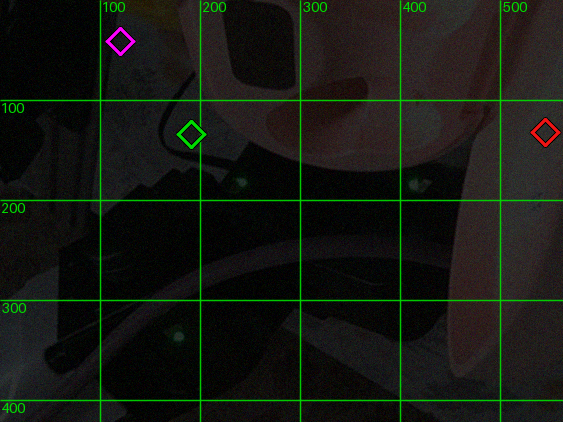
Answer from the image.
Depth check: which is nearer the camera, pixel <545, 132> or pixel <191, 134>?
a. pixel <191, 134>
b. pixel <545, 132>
b.

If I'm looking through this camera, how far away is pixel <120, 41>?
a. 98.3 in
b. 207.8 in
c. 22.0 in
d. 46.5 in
c.

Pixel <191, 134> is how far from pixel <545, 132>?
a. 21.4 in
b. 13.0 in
a.

